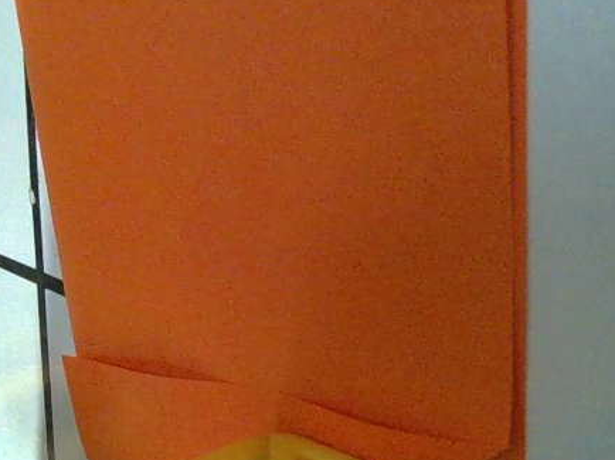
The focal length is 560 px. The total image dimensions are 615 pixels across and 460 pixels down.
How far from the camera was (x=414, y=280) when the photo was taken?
7.5 cm

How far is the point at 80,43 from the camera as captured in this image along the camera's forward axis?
10.8 centimetres

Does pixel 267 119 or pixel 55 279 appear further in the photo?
pixel 55 279

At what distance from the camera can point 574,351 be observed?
6.4 centimetres

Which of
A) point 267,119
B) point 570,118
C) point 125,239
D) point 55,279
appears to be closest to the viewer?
point 570,118

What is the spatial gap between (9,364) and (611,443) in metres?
0.152

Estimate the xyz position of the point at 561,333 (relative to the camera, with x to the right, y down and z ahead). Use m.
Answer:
(0.028, 0.012, 0.065)

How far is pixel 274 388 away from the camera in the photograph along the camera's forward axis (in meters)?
0.092

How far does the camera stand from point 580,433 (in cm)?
6.5

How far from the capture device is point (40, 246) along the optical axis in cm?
13.4

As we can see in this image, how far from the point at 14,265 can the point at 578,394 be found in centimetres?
13.5

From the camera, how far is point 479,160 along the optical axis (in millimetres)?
68

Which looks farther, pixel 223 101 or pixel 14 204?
pixel 14 204

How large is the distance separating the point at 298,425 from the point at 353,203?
38 millimetres

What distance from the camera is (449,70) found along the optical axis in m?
0.068

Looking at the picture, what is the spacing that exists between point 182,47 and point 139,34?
0.44 inches

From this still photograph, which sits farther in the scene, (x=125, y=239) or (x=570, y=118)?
(x=125, y=239)

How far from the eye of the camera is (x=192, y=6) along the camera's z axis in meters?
0.090

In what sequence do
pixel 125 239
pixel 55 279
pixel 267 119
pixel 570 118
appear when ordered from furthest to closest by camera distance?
pixel 55 279
pixel 125 239
pixel 267 119
pixel 570 118

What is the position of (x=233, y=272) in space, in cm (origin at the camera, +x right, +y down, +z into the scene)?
(-1.3, 0.7, 9.4)

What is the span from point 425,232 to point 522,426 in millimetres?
26

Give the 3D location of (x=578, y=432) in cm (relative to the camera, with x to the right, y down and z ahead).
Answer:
(3.1, 2.3, 6.5)
